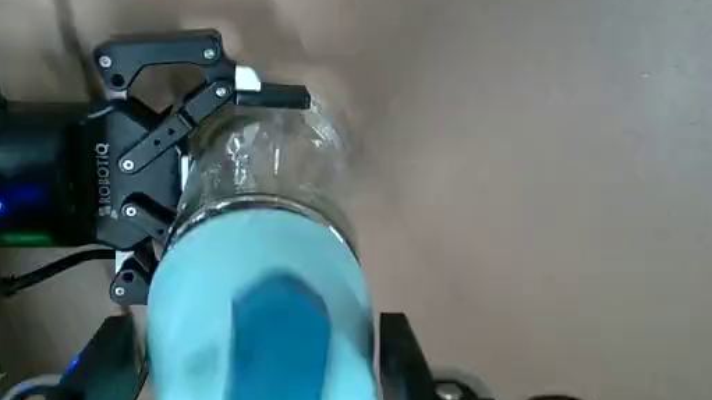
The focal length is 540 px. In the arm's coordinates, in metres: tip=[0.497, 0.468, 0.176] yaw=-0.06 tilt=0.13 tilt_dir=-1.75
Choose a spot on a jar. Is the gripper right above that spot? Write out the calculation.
Jar: pixel (268, 159)
Where the gripper would land: (260, 329)
Error right in the image ≈ 0.000 m
Error up in the image ≈ 0.036 m
Image right, in the arm's axes = (cos(yaw), sin(yaw)) = (cos(-0.06), sin(-0.06)) = (0.998, -0.060)
Image up, in the arm's axes = (-sin(yaw), cos(yaw)) = (0.060, 0.998)
Move = error right · image right + error up · image up = 0.000 · (0.998, -0.060) + 0.036 · (0.060, 0.998) = (0.002, 0.036) m
Target = tip + move = (0.497, 0.468) + (0.002, 0.036) = (0.499, 0.504) m
Distance to move = √(0.002² + 0.036²) = 0.036 m
Lined up (within 0.02 m)? 0.036 ≥ 0.02, so no
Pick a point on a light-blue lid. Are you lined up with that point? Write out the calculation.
Light-blue lid: pixel (259, 347)
Where the gripper would land: (260, 329)
Error right in the image ≈ 0.003 m
Error up in the image ≈ 0.022 m, ignoring height (the point only appears below the landing spot because of the viewpoint)
Image right, in the arm's axes = (cos(yaw), sin(yaw)) = (cos(-0.06), sin(-0.06)) = (0.998, -0.060)
Image up, in the arm's axes = (-sin(yaw), cos(yaw)) = (0.060, 0.998)
Move = error right · image right + error up · image up = 0.003 · (0.998, -0.060) + 0.022 · (0.060, 0.998) = (0.004, 0.022) m
Target = tip + move = (0.497, 0.468) + (0.004, 0.022) = (0.501, 0.490) m
Distance to move = √(0.004² + 0.022²) = 0.022 m
Lined up (within 0.02 m)? 0.022 ≥ 0.02, so no
